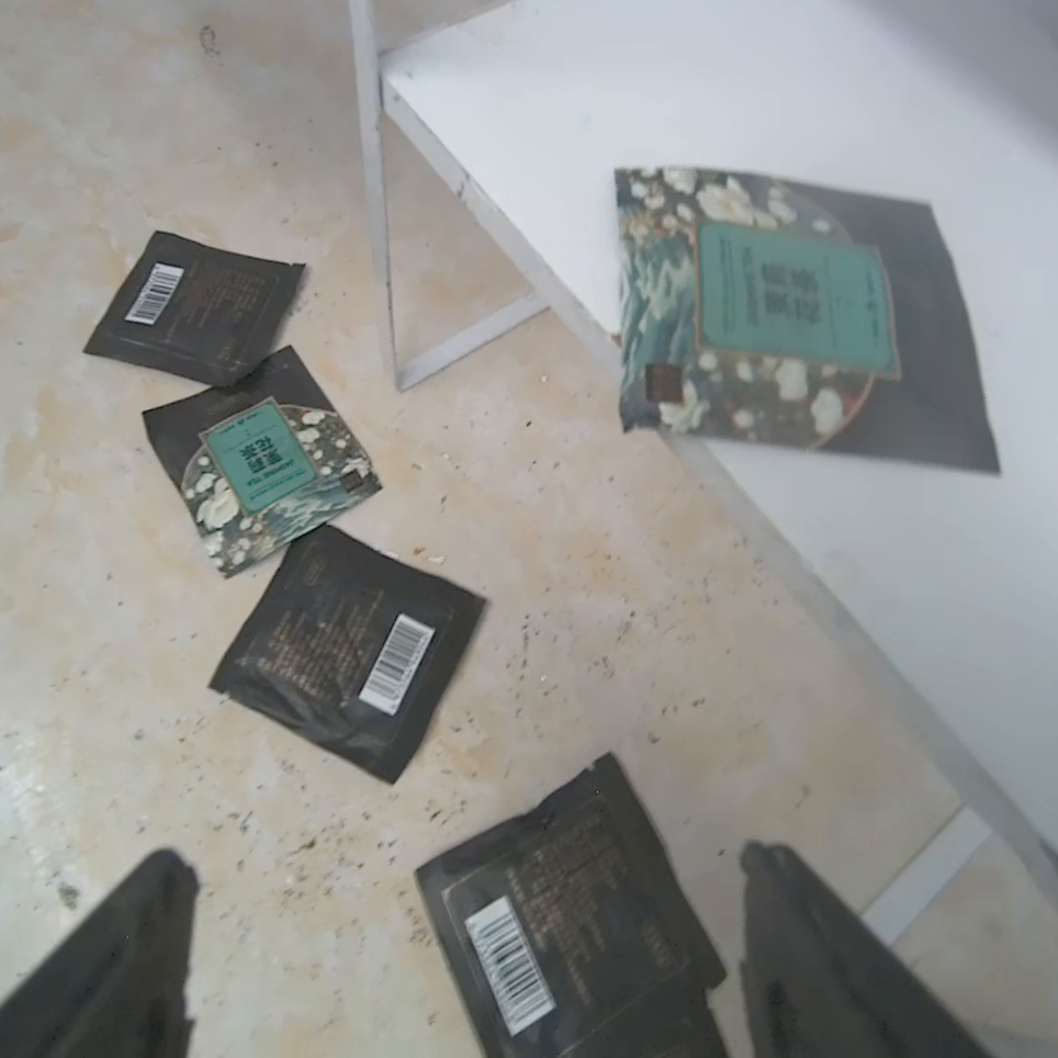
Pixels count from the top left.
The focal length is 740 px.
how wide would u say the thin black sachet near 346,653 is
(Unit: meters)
roughly 0.083 meters
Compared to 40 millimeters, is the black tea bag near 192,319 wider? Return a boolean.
true
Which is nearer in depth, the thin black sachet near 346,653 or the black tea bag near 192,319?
The thin black sachet is closest.
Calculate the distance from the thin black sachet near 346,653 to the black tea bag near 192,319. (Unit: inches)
Estimated: 7.0 inches.
